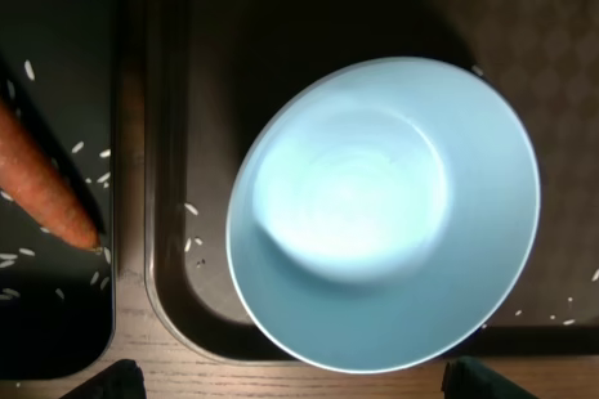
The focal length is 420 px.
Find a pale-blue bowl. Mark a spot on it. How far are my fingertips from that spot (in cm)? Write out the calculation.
Where the fingertips would meet: pixel (287, 380), depth ≈ 9.5 cm
Pale-blue bowl: pixel (384, 207), depth ≈ 19.8 cm
Forward = object depth - fingertip depth = 19.8 - 9.5 = 10.3 cm
Right of the fingertips ≈ 4.5 cm
Down from the fingertips ≈ -4.5 cm
Distance = √(forward² + right² + down²) = √(10.3² + 4.5² + (-4.5)²) = 12.1 cm
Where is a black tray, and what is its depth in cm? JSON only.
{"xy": [238, 50], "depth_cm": 16.7}
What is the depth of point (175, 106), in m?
0.170
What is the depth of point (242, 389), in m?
0.224
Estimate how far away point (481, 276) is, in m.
0.178
